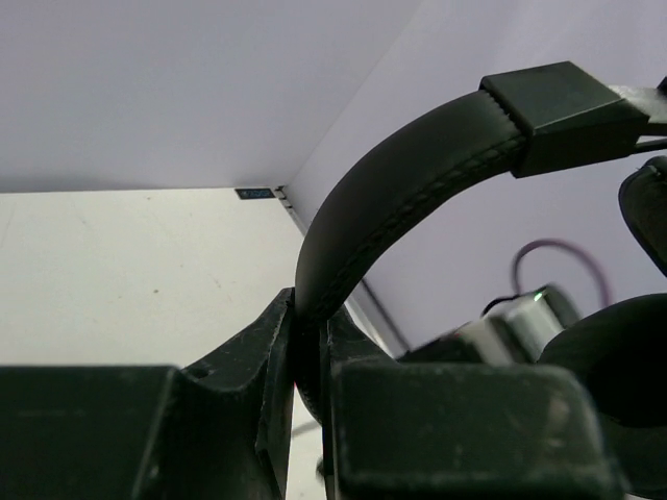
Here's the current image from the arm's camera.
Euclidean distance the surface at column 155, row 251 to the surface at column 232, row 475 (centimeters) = 69.7
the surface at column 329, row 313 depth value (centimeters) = 10.9
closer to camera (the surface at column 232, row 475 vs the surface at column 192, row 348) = surface at column 232, row 475
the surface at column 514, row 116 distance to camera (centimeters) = 8.6
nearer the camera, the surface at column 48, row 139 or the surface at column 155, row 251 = surface at column 48, row 139
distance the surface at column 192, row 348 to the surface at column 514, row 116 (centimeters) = 61.8
